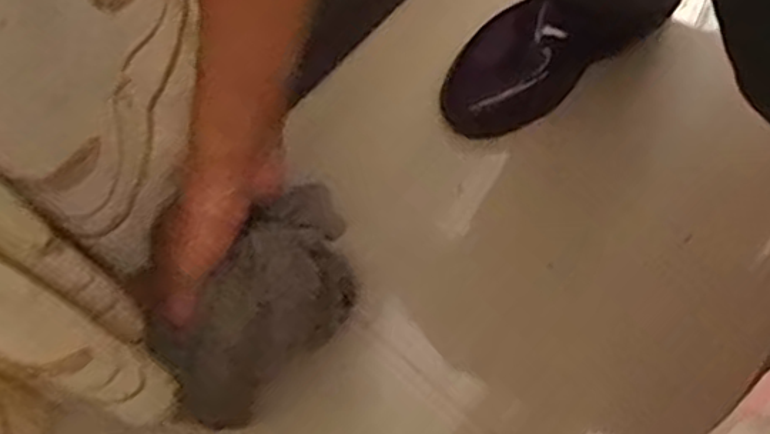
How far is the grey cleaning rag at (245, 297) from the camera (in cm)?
49.9
